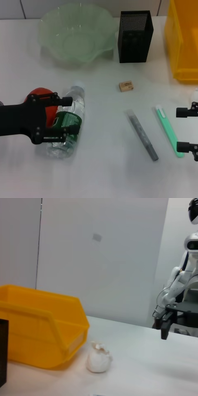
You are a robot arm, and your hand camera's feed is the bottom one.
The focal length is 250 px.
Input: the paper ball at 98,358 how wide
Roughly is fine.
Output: The paper ball at 98,358 measures 2 inches across.
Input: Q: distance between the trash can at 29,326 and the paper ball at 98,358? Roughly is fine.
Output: The straight-line distance between the trash can at 29,326 and the paper ball at 98,358 is 6 inches.
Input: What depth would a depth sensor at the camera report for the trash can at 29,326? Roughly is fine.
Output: The range from the camera to the trash can at 29,326 is 18 inches.
